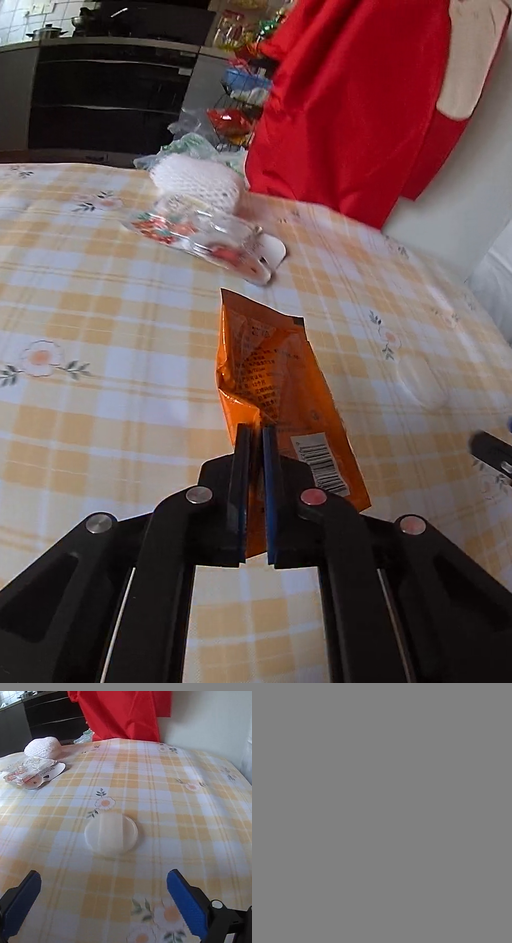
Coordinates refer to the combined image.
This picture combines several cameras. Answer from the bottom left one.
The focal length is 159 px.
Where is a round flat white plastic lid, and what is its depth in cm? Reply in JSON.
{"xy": [110, 835], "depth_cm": 19.9}
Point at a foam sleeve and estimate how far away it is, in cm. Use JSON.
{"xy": [42, 746], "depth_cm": 36.0}
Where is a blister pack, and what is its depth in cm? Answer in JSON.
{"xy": [32, 775], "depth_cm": 30.8}
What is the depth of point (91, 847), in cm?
19.0
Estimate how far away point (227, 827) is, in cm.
19.0
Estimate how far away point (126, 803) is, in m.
0.237
